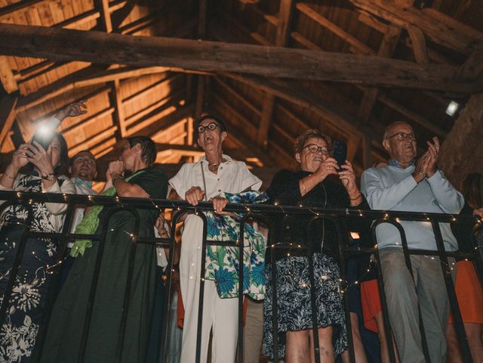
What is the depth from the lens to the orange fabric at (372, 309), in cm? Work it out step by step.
Edges: (369, 280), (375, 332)
True size parallel to the image plane: about 29.6 cm
Size in the image = sqrt((375 - 369)^2 + (332 - 280)^2) = 52 px
Focal length: about 410 px
Distance = focal length * true size / size in the image = 410 * 29.6 / 52 = 233.4 cm
